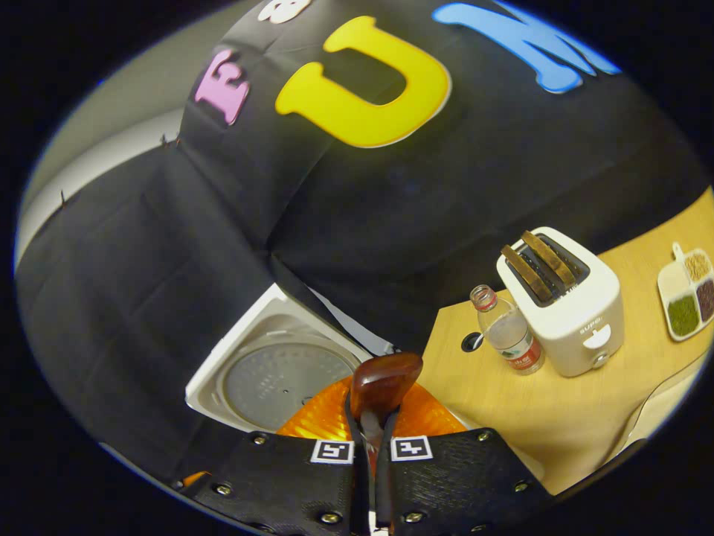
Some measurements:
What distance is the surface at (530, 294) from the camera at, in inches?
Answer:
around 9.5 inches
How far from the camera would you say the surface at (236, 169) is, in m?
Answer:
around 0.529 metres
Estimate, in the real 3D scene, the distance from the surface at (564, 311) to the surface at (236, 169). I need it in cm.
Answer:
around 73.7 centimetres
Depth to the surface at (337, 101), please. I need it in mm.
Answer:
around 346 millimetres
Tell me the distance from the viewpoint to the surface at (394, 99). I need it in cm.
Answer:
around 30.6 centimetres
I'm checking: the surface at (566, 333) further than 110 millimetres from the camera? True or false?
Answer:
true
